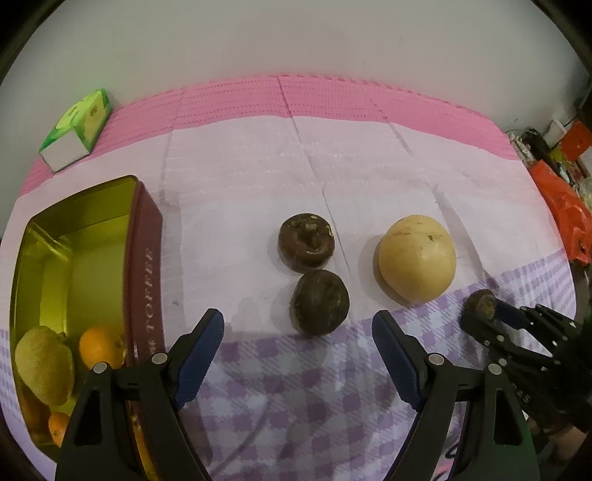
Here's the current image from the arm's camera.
Work out how far the surface at <245, 63> is from the camera's viewpoint.
Answer:
26.7 cm
whats closer to the camera the surface at <382, 271> or the surface at <152, 331>
Answer:
The surface at <152, 331>
Tell me which of the surface at <197, 251> and the surface at <339, 69> is more distant from the lens.
Answer:
The surface at <339, 69>
Camera distance of the surface at <492, 277>?
Answer:
16.4 cm
Work out how far the surface at <176, 137> is from the camera's viewpoint.
Answer:
21.6 cm
What's the spatial distance between the surface at <492, 277> and the surface at <176, 137>?
Answer:
37.6 cm
